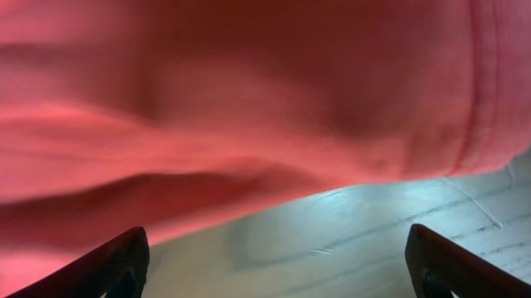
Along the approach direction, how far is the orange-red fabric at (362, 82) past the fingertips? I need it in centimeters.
Looks like 4.3cm.
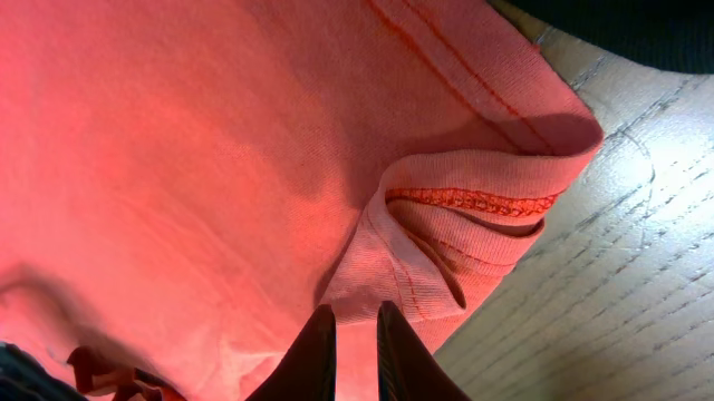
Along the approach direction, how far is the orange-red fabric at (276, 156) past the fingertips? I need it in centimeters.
Looks like 5.5cm.
